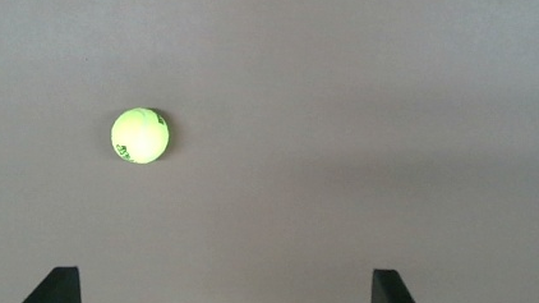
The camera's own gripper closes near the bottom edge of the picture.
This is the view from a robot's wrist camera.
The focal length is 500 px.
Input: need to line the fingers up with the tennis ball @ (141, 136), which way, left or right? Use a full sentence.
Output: The lateral correction needed for the tennis ball @ (141, 136) is to the left.
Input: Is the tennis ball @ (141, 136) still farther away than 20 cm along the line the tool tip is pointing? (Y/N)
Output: Y
